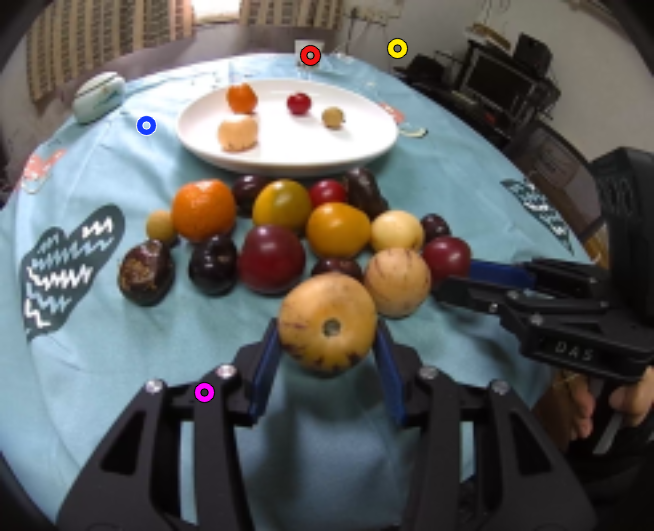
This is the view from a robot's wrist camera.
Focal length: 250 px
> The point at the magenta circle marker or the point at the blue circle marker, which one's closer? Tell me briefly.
The point at the magenta circle marker, I think.
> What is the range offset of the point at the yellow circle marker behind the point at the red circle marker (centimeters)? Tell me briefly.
I'd say 56.3 cm.
